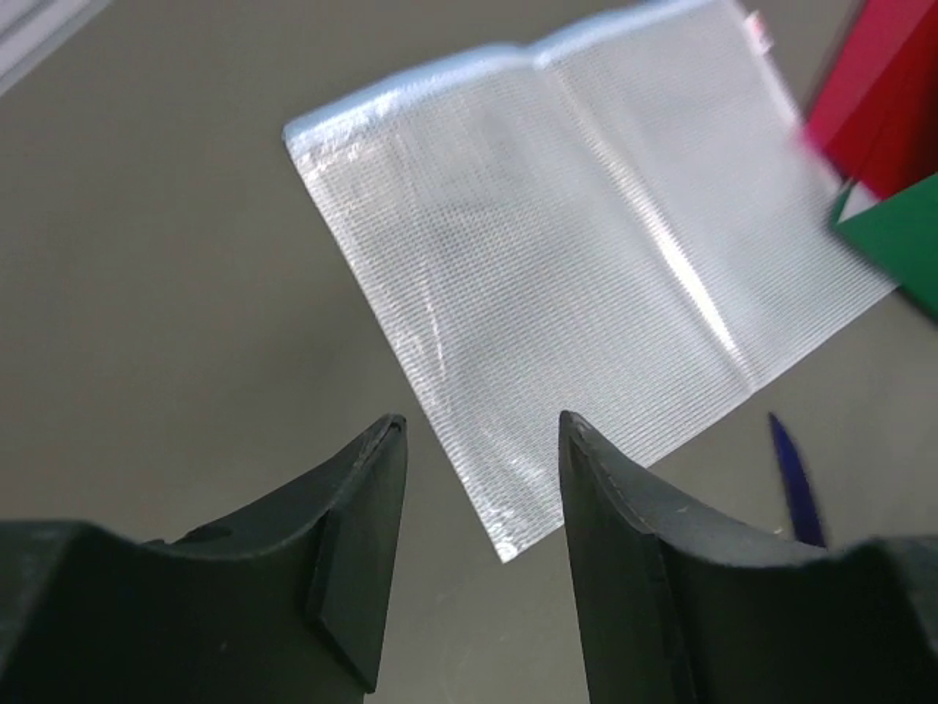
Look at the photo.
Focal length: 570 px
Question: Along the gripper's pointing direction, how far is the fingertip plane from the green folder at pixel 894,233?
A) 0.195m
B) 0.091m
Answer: A) 0.195m

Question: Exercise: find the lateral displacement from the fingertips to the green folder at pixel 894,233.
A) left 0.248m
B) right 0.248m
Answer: B) right 0.248m

